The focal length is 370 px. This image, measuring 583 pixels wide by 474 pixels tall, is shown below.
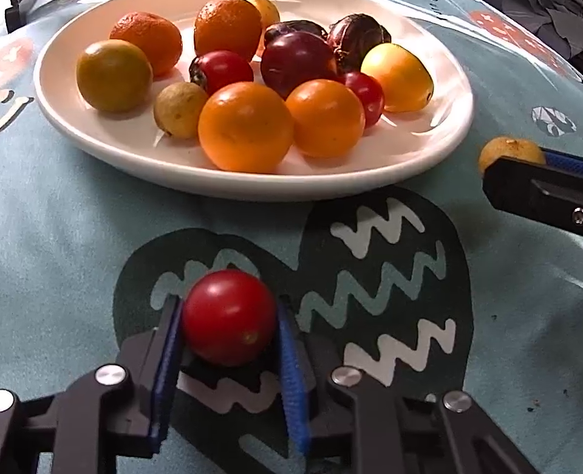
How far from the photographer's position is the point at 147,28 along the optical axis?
0.173 m

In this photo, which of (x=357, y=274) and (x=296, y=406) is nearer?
(x=296, y=406)

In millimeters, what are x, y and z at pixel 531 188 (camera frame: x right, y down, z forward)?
(81, -14, 105)

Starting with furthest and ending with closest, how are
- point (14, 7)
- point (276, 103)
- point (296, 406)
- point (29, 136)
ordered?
point (14, 7)
point (29, 136)
point (276, 103)
point (296, 406)

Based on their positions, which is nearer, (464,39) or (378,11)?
(378,11)

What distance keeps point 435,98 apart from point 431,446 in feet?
0.631

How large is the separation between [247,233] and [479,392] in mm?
114

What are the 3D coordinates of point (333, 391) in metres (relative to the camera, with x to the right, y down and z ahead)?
(0.010, 0.035, 0.080)

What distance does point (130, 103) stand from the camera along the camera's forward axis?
0.537 feet

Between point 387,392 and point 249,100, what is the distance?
4.23 inches

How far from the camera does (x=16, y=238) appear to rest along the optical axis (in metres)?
0.126

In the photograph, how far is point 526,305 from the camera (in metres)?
0.146

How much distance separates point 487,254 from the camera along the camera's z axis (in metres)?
0.158

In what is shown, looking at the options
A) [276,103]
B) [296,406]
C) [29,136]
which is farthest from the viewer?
[29,136]

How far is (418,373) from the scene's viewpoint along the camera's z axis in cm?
12.6

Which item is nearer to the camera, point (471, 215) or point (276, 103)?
point (276, 103)

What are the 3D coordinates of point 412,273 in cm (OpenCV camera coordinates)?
(5.1, 1.5, 14.9)

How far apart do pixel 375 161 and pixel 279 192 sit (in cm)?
7.0

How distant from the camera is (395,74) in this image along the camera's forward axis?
7.02 inches

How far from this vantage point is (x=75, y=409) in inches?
2.40

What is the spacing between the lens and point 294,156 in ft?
0.532

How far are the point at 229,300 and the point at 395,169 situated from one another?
7.4 cm

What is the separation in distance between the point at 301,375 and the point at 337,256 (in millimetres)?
71
